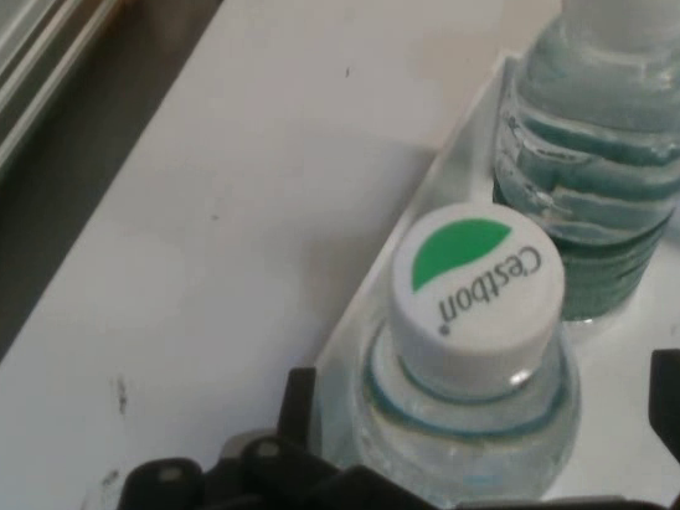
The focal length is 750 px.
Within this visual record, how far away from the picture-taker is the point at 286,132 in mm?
414

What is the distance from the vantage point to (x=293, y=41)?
1.462ft

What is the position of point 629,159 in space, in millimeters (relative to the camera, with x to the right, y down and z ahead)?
(82, -27, 213)

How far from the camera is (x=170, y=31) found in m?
0.870

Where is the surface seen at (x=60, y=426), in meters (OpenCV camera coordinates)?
(-0.127, 0.078, 0.345)

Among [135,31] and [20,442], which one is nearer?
[20,442]

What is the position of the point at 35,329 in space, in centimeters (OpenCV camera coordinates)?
(-14.9, 3.6, 37.0)

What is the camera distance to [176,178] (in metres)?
0.406

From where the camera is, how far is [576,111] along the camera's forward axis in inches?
8.06

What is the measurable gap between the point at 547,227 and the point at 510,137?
0.035m

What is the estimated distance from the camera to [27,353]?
1.196 feet

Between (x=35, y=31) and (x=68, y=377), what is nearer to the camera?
(x=68, y=377)

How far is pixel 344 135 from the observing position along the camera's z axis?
40.8cm

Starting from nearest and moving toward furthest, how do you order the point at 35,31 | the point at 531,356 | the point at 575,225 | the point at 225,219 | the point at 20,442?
the point at 531,356
the point at 575,225
the point at 20,442
the point at 225,219
the point at 35,31

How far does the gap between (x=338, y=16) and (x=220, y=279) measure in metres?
0.183

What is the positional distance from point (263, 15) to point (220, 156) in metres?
0.106

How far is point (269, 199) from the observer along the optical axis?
39.3 cm

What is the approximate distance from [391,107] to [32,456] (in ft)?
0.820

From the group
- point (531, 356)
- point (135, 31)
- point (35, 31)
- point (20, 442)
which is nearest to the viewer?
point (531, 356)

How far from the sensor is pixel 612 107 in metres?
0.200

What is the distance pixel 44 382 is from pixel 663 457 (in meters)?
0.275

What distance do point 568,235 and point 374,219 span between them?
0.148 metres
